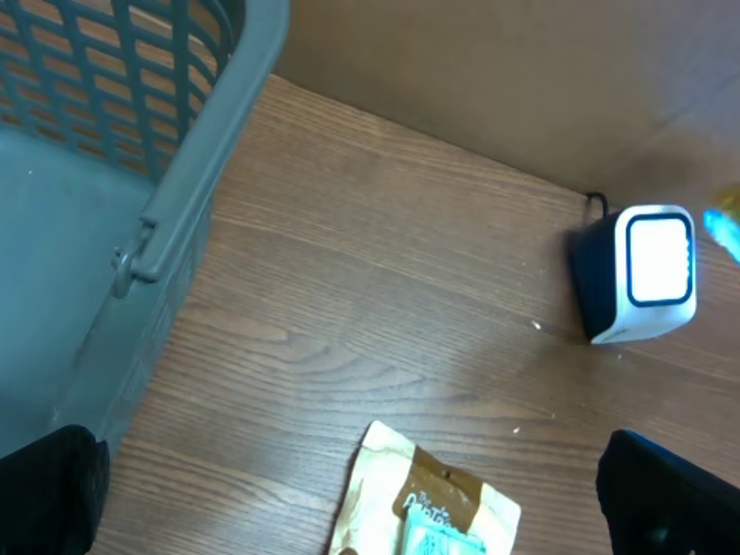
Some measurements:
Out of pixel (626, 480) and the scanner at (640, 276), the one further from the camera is the scanner at (640, 276).
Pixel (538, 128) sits fifty-one centimetres from the camera.
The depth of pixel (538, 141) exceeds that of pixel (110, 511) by fifteen centimetres.
